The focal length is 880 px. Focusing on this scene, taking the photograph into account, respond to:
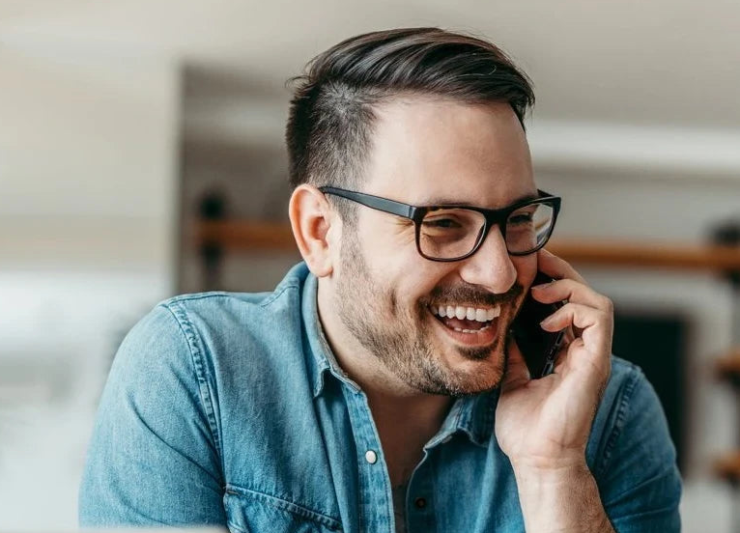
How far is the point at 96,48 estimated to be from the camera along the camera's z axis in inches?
49.8

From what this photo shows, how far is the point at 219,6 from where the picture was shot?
1.38 metres

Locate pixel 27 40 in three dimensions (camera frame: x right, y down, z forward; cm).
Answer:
(-42, -28, 110)

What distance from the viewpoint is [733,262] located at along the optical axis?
2966mm

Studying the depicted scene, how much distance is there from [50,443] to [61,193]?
375 mm

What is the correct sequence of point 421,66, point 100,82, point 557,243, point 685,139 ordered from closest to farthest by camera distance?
1. point 421,66
2. point 100,82
3. point 685,139
4. point 557,243

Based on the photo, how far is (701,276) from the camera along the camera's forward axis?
3.07 m

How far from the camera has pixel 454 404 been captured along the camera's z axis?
87 centimetres

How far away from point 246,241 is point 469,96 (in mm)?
1330

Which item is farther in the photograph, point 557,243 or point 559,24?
point 557,243

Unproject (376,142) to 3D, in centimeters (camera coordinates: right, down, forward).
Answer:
(1, -11, 79)

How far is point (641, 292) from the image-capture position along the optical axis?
9.84ft

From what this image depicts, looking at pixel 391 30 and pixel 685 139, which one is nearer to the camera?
pixel 391 30

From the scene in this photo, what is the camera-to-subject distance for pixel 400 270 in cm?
78

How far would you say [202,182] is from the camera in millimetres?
1367

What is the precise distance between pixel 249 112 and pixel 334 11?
17cm

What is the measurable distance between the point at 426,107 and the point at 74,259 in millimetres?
797

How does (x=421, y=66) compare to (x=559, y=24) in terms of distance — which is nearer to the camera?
(x=421, y=66)

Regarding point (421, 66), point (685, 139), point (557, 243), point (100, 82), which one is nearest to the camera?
point (421, 66)

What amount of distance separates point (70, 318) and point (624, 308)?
6.93 feet

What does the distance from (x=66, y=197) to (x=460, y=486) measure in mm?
812

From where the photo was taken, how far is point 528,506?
80 cm

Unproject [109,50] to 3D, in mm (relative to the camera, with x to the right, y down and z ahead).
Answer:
(-377, -312, 1281)
